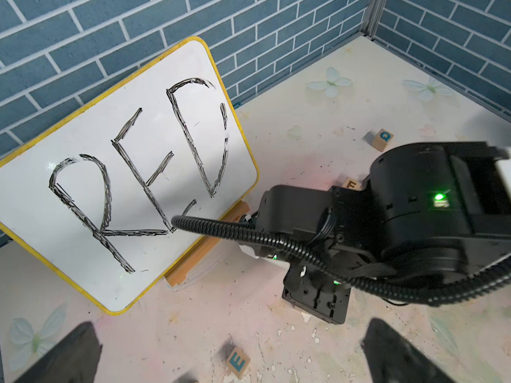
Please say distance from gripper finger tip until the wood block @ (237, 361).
41.0 centimetres away.
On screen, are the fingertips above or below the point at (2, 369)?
The fingertips appear above the point at (2, 369) in the picture.
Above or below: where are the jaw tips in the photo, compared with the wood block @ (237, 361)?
The jaw tips appear above the wood block @ (237, 361) in the photo.
